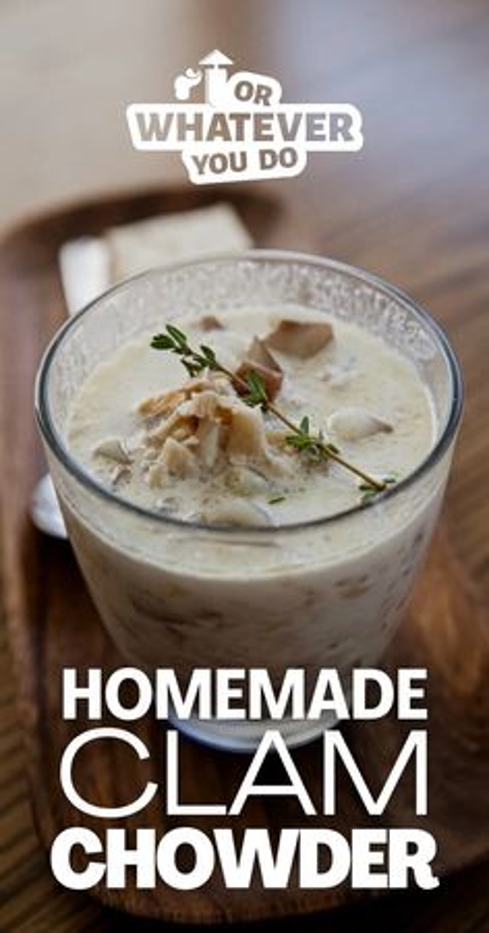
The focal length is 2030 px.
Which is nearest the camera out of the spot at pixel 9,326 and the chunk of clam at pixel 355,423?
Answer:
The chunk of clam at pixel 355,423
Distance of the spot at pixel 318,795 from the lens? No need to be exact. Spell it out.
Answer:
Seventeen inches
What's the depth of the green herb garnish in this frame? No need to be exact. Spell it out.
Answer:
Seventeen inches
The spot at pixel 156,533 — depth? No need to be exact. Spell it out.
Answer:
Sixteen inches
